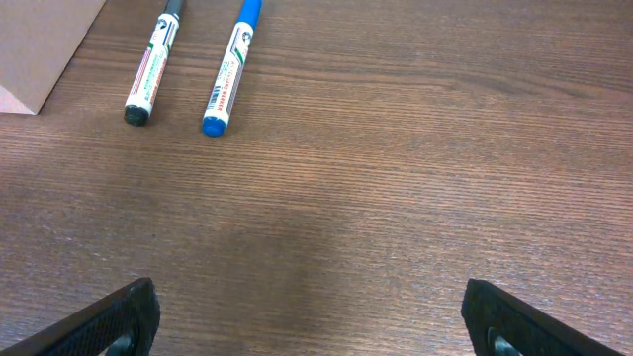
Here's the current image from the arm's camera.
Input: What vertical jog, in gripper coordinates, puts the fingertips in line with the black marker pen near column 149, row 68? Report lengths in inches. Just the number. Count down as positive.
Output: -1.8
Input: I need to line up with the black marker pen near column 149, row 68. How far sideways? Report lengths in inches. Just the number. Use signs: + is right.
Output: -4.7
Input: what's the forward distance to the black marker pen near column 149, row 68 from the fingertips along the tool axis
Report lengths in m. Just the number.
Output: 0.166
